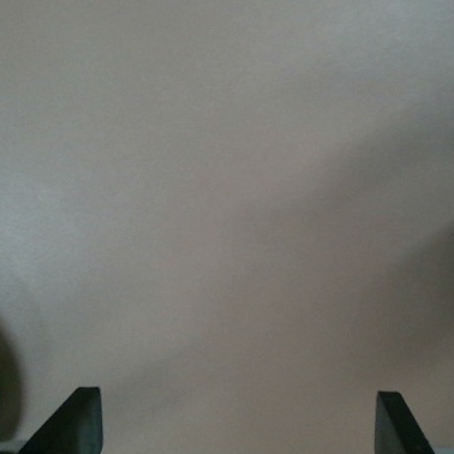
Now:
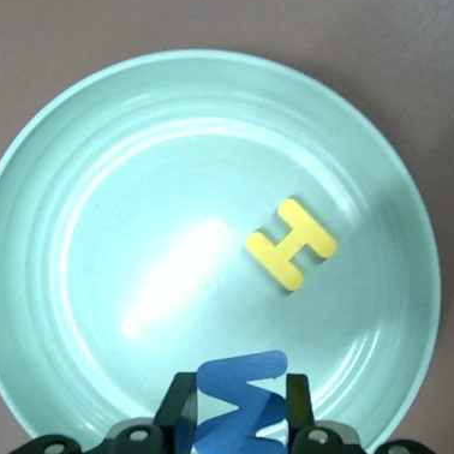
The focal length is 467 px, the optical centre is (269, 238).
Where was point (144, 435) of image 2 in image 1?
on the gripper
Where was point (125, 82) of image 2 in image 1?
out of view
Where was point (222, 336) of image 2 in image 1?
out of view
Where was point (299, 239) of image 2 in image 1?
out of view
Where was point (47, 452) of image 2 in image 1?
on the gripper
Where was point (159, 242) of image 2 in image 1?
out of view
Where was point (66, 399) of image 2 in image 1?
out of view
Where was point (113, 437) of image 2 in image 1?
on the gripper
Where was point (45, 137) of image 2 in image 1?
out of view
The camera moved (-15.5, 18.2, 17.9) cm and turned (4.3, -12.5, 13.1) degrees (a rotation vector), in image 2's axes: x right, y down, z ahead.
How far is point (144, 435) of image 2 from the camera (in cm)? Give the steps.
In image 1: it moves with the camera, so can't triangulate
Estimated depth ≈ 11.7 cm
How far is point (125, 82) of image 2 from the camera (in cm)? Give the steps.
In image 1: out of view, so can't triangulate
Estimated depth ≈ 19.2 cm
